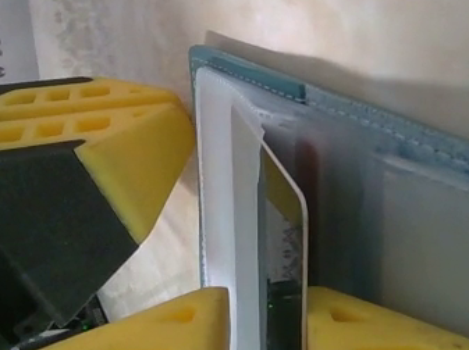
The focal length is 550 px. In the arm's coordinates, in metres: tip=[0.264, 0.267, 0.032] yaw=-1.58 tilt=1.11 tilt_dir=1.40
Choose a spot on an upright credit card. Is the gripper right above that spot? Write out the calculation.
Upright credit card: at (279, 225)
Going straight down, the gripper lands at: (356, 283)
Offset right in the picture: about -0.010 m
Offset up in the picture: about 0.009 m
Picture right, in the arm's axes = (cos(yaw), sin(yaw)) = (cos(-1.58), sin(-1.58)) = (-0.009, -1.000)
Picture up, in the arm's axes = (-sin(yaw), cos(yaw)) = (1.000, -0.009)
Move = offset right * picture right + offset up * picture up = -0.010 * (-0.009, -1.000) + 0.009 * (1.000, -0.009) = (0.009, 0.010) m
Goal = tip + move = (0.264, 0.267) + (0.009, 0.010) = (0.273, 0.277) m
Distance to move = sqrt(0.009^2 + 0.010^2) = 0.013 m
Lined up (within 0.02 m)? 0.013 < 0.02, so yes
